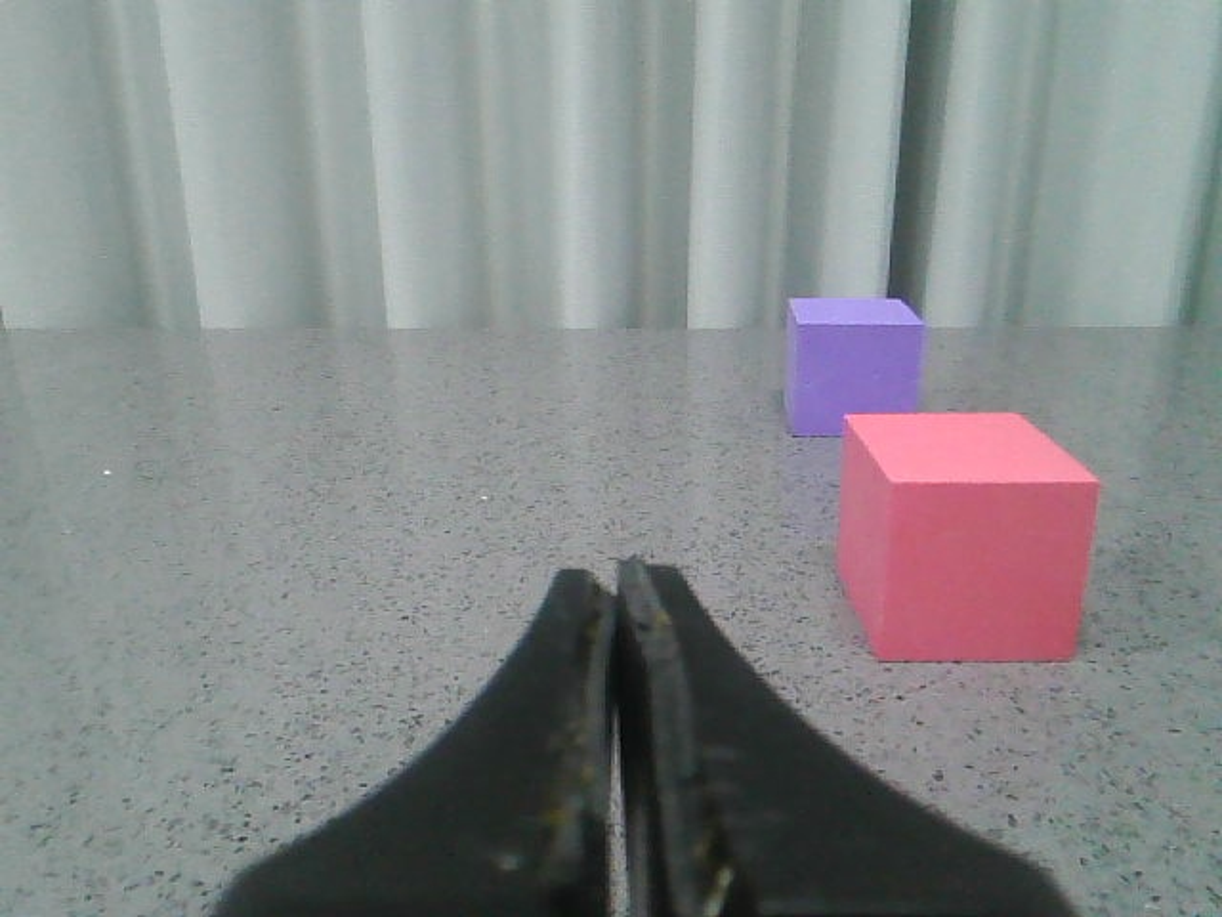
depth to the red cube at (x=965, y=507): 275 millimeters.
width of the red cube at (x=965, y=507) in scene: 82 millimeters.
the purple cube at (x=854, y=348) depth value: 462 millimeters.
